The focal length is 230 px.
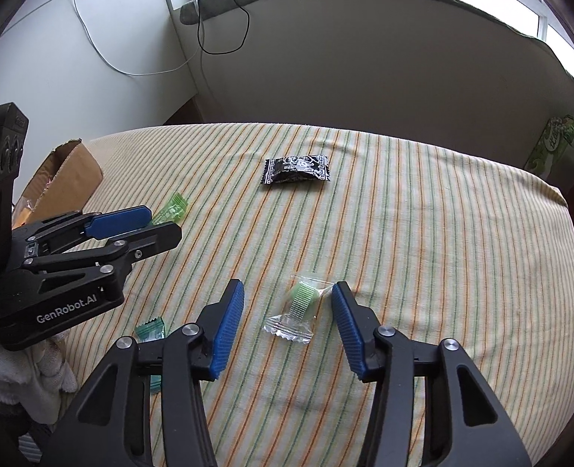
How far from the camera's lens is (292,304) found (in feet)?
0.411

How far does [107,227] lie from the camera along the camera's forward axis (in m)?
0.134

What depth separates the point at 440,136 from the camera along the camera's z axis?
19.43 inches

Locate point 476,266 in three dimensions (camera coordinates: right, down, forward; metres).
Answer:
(0.131, 0.024, 0.117)

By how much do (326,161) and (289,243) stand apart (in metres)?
0.076

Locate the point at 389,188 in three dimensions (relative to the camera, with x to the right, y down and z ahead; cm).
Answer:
(7.7, -3.4, 15.9)

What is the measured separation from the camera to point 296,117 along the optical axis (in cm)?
60.5

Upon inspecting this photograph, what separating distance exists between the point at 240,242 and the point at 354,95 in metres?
0.536

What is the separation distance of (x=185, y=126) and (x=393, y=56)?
1.563 feet

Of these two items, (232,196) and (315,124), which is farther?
(315,124)

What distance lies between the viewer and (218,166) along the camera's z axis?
19.5cm

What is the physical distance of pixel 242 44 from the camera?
0.440 meters

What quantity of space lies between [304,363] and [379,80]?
58.8 cm

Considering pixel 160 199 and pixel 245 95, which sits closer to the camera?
pixel 160 199

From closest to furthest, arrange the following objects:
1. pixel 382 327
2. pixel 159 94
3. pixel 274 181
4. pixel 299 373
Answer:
1. pixel 382 327
2. pixel 299 373
3. pixel 274 181
4. pixel 159 94

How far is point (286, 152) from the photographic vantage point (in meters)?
0.192

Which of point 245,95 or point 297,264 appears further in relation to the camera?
point 245,95

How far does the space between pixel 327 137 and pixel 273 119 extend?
51.4 cm

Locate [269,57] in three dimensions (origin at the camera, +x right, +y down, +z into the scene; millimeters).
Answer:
(-44, -451, 462)

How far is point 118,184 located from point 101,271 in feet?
0.620

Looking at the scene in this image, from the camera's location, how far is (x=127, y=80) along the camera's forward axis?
369mm

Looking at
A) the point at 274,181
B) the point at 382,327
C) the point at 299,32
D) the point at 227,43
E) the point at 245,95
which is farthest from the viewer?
the point at 245,95

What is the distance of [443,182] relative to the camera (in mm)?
155
